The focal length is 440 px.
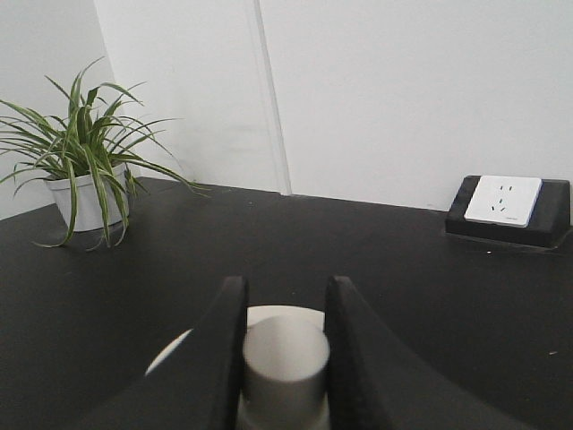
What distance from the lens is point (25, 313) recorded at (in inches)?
26.56

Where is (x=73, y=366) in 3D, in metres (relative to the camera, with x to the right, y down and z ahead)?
(-0.246, 0.190, 0.516)

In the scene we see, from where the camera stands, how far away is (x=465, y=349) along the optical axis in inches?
16.84

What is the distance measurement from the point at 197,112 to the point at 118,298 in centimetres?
67.9

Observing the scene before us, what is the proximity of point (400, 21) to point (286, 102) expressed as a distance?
0.315 meters

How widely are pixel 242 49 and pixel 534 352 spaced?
2.767 ft

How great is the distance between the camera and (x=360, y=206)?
0.880m

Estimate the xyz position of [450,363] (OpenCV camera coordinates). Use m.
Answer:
(0.154, 0.150, 0.414)

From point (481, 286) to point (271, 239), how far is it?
36.9cm

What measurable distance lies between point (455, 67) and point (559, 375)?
1.554 feet

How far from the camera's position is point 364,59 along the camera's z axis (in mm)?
793

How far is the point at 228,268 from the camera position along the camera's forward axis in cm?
70.3

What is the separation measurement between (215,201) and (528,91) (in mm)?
716

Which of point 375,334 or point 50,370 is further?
point 50,370

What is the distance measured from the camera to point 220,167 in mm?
1230

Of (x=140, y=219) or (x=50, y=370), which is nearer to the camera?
(x=50, y=370)

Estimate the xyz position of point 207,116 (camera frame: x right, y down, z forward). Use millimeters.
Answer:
(-212, -233, 1193)

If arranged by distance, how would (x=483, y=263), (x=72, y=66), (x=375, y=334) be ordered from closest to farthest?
1. (x=375, y=334)
2. (x=483, y=263)
3. (x=72, y=66)

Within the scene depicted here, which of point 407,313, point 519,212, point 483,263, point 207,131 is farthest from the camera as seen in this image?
point 207,131

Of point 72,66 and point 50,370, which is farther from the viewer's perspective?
point 72,66

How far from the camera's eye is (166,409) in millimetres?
67

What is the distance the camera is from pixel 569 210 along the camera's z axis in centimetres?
62.6

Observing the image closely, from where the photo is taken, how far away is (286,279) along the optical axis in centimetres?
63.5
